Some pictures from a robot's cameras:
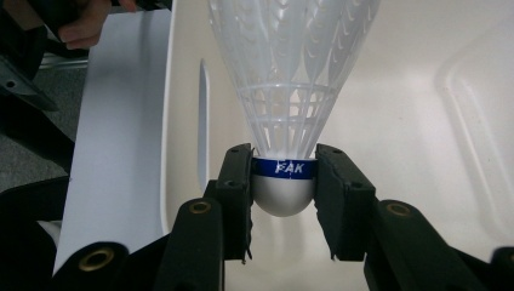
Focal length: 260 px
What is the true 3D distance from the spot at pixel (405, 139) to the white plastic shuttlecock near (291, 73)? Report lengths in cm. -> I'd say 22.3cm.
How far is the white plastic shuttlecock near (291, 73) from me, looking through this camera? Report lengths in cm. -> Approximately 6.4cm.
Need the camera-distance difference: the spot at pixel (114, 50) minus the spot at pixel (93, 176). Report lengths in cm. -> Approximately 4.9cm.
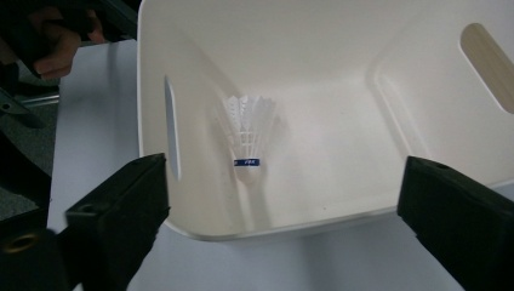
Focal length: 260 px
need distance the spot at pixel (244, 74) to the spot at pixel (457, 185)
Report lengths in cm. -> Around 24.5cm.
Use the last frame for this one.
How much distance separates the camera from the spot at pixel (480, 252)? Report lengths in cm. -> It's 6.5cm away.
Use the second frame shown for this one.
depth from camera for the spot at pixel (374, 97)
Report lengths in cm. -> 30.6cm, roughly.
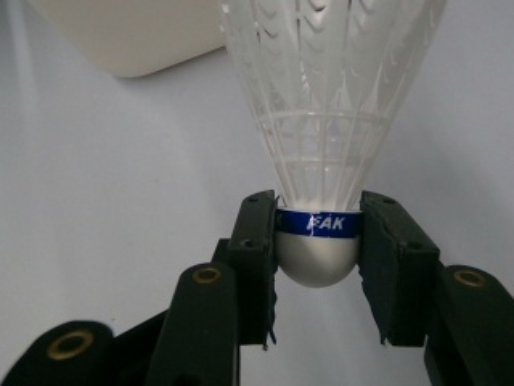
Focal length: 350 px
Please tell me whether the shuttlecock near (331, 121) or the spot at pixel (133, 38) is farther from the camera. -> Farther: the spot at pixel (133, 38)
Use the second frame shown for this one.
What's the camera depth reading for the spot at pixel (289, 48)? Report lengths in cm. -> 26.9cm, roughly.
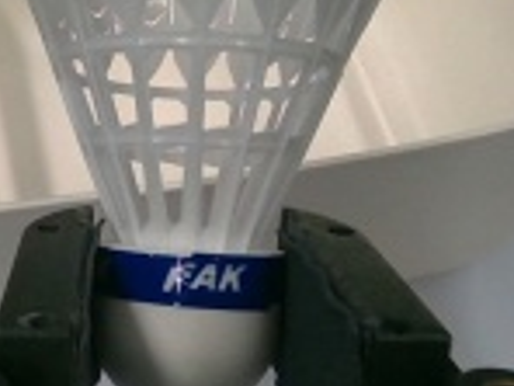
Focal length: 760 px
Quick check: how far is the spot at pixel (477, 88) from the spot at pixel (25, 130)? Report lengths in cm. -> They're about 19.9cm apart.
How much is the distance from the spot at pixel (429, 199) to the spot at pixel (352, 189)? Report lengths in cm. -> Somewhere around 4.0cm.
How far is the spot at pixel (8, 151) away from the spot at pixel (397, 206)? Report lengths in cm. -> About 18.1cm apart.
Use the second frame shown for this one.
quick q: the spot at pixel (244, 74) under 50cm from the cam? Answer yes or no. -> yes
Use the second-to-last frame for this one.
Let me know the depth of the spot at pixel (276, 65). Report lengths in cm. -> Around 6.8cm.
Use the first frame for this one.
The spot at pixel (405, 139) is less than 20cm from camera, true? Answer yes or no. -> no
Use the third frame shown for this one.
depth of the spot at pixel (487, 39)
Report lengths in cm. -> Depth: 19.3cm.
